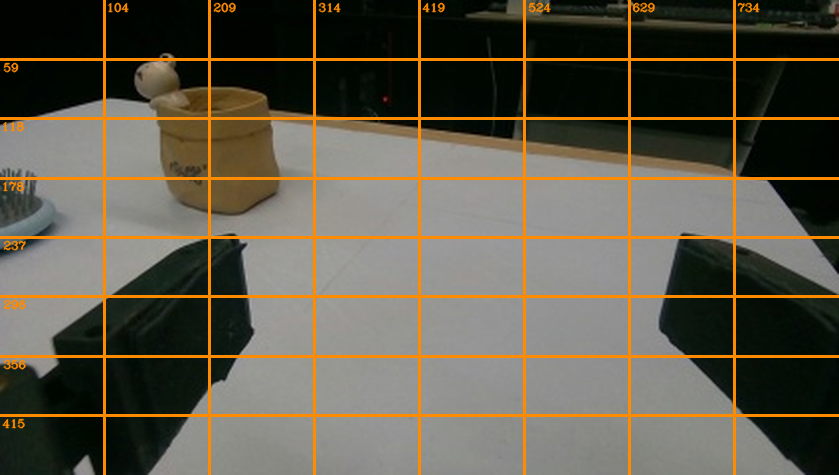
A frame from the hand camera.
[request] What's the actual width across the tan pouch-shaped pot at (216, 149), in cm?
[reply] Approx. 8.1 centimetres.
